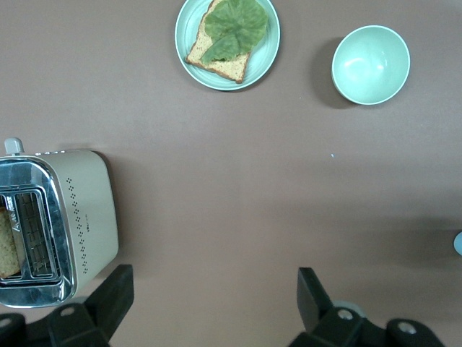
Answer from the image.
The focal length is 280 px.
I need to know whether the toaster located at [53, 228] is less than 580 mm from the hand's fingertips.
=> Yes.
